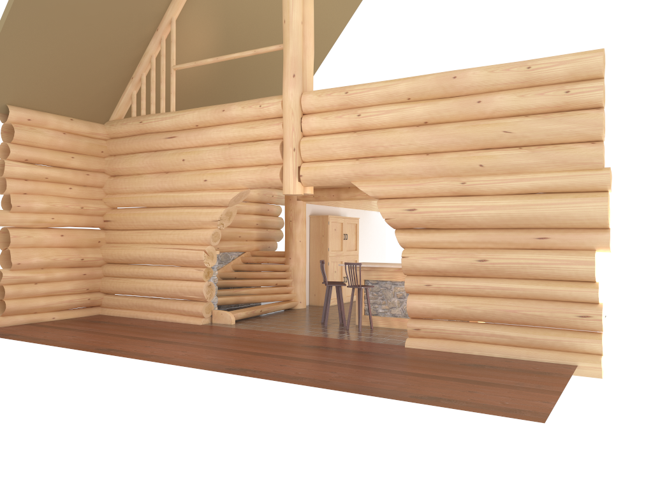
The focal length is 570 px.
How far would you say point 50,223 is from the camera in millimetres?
12022

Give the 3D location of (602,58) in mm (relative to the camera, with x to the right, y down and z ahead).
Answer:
(3882, -2619, 7941)

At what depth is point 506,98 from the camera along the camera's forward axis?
864cm

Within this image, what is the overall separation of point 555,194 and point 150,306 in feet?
28.0

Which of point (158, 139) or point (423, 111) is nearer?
point (423, 111)

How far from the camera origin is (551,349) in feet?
27.3

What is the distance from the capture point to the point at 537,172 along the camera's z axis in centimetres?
844

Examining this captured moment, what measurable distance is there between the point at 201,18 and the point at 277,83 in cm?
378

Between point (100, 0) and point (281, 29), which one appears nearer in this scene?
point (100, 0)

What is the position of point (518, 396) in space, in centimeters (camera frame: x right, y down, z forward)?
(217, 171, 640)

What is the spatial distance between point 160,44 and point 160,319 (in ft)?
19.8

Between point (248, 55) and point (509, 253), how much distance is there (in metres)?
6.41

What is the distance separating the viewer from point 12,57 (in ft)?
34.8

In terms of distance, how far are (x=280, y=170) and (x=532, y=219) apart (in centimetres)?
464

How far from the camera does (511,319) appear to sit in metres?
8.53

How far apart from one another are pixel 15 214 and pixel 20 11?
383cm

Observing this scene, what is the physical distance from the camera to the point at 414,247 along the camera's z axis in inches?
373

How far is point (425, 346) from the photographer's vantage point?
9.13 meters

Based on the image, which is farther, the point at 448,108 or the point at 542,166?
the point at 448,108

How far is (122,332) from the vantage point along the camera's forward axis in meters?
10.6

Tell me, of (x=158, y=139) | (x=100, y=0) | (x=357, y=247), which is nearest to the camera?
(x=100, y=0)

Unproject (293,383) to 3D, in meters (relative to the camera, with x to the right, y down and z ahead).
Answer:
(-0.40, 1.69, 6.93)

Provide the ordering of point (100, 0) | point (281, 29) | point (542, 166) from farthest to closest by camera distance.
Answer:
point (281, 29) → point (100, 0) → point (542, 166)
